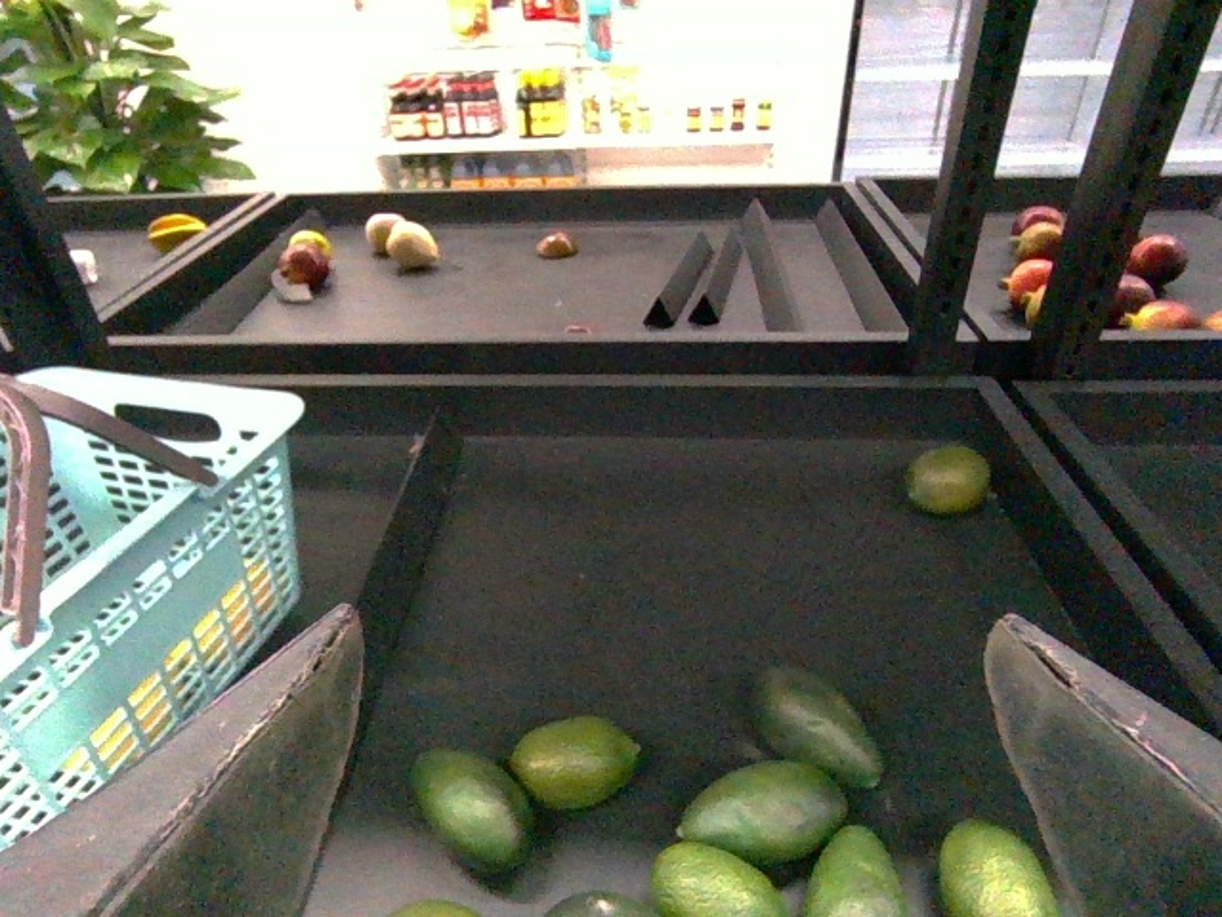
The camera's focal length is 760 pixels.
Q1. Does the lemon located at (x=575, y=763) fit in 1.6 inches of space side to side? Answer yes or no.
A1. no

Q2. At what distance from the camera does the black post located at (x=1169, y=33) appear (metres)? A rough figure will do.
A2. 0.64 metres

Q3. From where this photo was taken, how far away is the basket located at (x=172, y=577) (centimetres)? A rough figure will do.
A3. 48 centimetres

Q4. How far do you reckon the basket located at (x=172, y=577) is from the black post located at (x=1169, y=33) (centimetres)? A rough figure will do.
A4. 89 centimetres

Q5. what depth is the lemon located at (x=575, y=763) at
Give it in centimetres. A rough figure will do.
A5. 49 centimetres

